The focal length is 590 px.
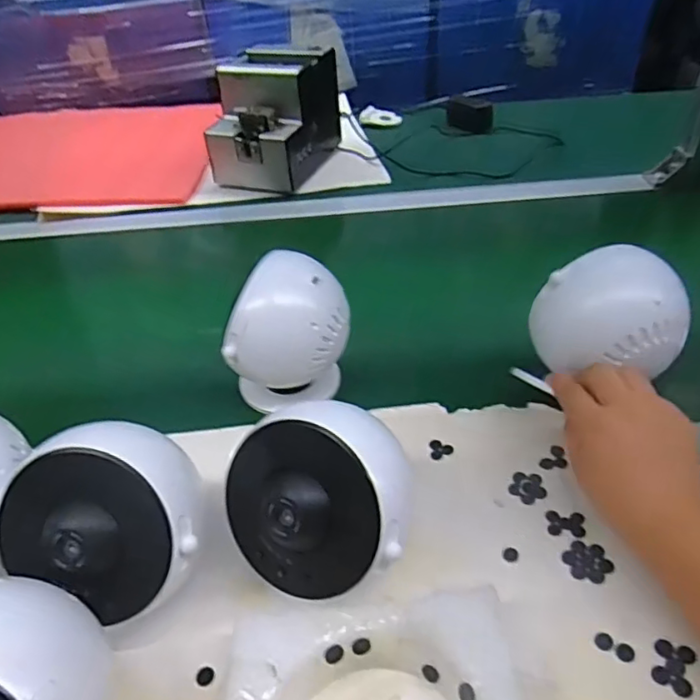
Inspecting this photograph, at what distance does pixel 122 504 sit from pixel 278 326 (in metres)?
0.175

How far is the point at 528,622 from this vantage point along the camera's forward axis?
0.351 metres

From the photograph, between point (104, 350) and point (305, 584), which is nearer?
point (305, 584)

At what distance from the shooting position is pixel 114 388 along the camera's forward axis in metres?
1.340

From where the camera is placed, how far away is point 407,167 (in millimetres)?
871

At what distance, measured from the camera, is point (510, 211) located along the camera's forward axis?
3.455ft

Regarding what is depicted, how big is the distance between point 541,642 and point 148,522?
0.759 ft

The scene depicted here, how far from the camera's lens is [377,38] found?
1.091 metres

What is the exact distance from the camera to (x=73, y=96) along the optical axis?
111.1cm

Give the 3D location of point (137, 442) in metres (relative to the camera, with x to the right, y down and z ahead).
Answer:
(-0.121, 0.053, 0.337)

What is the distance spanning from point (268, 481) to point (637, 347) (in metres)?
0.260

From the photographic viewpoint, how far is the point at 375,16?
3.493ft

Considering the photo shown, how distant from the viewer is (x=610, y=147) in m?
0.853

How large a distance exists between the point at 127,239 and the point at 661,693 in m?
1.196

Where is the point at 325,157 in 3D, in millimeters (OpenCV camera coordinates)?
(-38, -296, 908)

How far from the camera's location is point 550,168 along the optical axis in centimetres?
84.5

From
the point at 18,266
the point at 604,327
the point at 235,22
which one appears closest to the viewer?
the point at 604,327

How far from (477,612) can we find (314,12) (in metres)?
1.055

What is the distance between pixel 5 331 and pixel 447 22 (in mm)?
1060

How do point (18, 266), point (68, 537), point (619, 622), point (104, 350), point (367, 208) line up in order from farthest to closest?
point (104, 350), point (18, 266), point (367, 208), point (619, 622), point (68, 537)

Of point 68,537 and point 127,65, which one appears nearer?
point 68,537

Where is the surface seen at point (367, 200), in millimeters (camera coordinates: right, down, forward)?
(25, -205, 812)

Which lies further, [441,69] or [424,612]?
[441,69]
